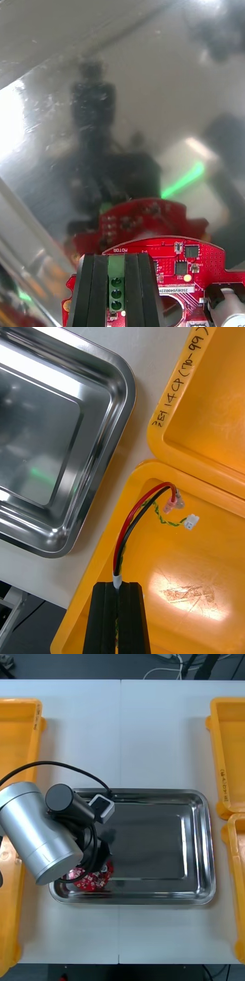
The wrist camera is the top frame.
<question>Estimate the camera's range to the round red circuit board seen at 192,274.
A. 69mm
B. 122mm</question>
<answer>B. 122mm</answer>
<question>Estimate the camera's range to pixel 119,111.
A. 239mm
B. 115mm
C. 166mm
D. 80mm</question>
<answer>B. 115mm</answer>
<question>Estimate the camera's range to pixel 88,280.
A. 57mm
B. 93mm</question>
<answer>B. 93mm</answer>
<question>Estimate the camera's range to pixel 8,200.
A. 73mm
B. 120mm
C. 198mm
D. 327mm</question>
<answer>B. 120mm</answer>
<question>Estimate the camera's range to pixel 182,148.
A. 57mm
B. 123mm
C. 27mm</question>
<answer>B. 123mm</answer>
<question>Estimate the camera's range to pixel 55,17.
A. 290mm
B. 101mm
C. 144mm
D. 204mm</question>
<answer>B. 101mm</answer>
